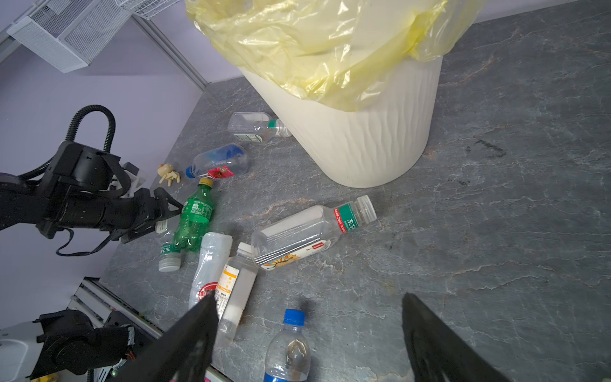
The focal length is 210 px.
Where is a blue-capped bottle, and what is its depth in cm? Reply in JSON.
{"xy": [287, 358], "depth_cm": 27.6}
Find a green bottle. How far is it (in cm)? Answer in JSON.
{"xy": [198, 207], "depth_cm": 48.3}
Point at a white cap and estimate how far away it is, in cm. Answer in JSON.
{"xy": [363, 203], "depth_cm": 34.0}
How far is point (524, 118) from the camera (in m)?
0.329
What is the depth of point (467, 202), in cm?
31.2
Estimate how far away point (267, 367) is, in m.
0.279
